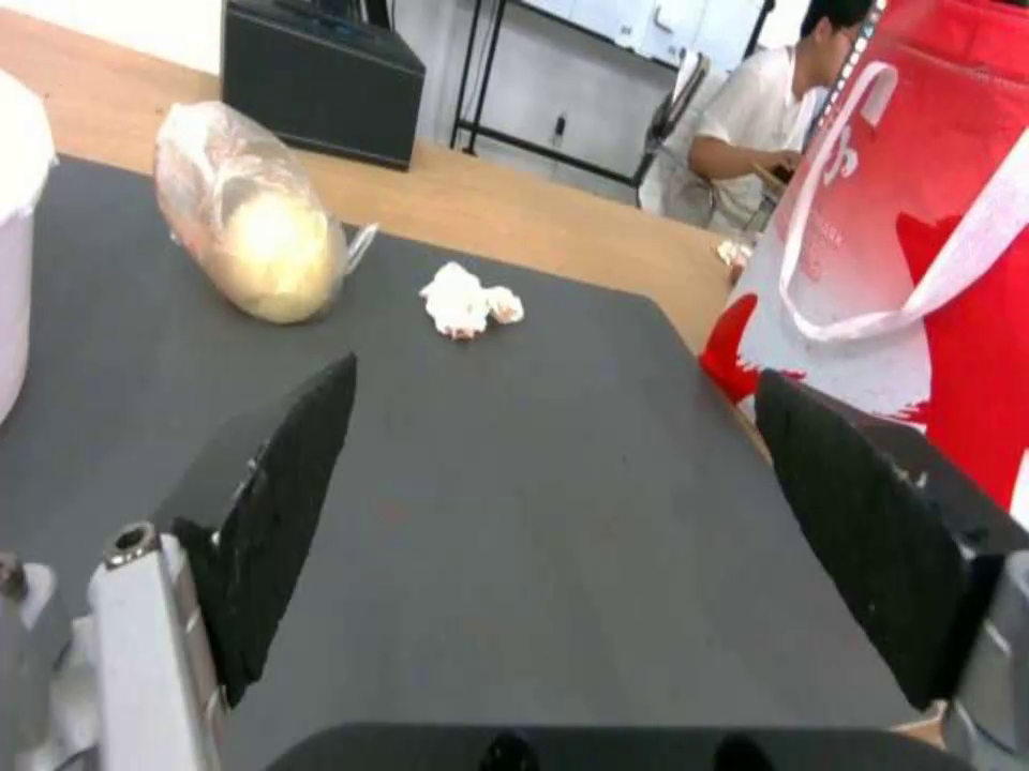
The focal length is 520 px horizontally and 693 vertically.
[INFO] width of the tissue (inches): 2.7
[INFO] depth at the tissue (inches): 16.3
